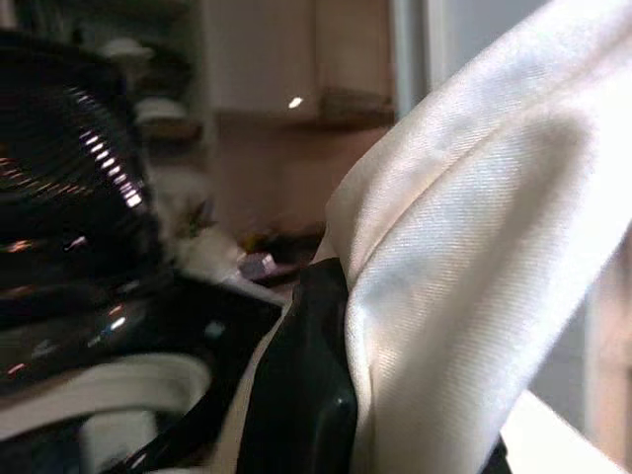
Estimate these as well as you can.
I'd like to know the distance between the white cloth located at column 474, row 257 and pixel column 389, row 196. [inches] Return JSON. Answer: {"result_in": 0.8}
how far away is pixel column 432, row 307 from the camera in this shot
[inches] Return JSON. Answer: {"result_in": 2.5}
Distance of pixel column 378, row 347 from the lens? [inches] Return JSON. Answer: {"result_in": 2.6}
